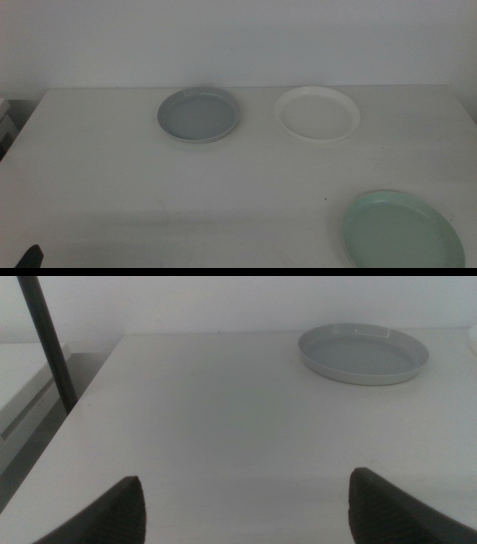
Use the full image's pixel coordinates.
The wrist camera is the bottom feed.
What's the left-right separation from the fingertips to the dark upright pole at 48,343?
22.5 centimetres to the left

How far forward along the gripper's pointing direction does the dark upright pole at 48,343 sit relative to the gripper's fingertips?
30.0 centimetres

